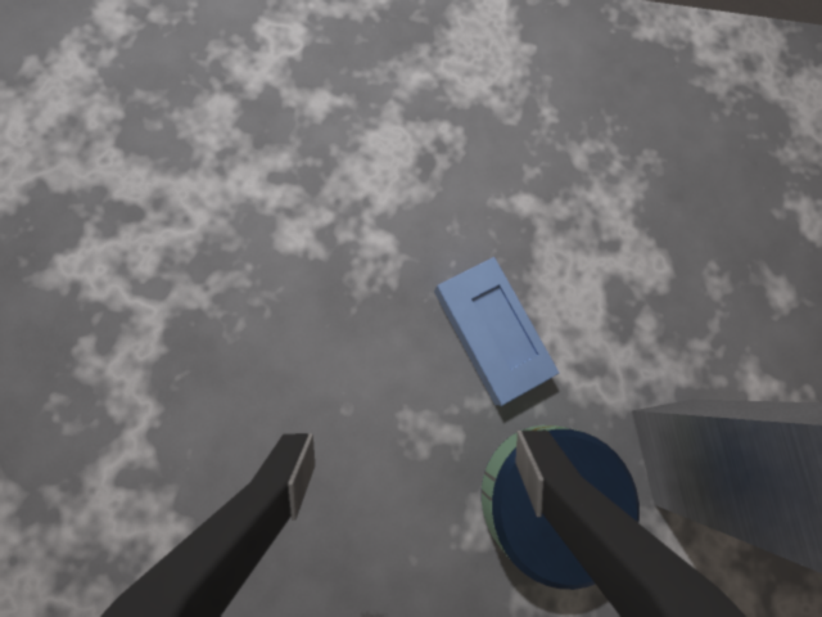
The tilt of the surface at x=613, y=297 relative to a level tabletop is 0 deg.
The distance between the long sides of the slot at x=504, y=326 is 2.1 cm.
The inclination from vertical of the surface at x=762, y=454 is 0 deg.
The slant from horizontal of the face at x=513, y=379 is 0 deg.
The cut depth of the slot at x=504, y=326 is 0.4 cm.
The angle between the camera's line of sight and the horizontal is 79 deg.
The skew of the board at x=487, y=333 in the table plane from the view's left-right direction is 62 deg.
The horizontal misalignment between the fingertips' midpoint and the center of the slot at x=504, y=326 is 8.8 cm.
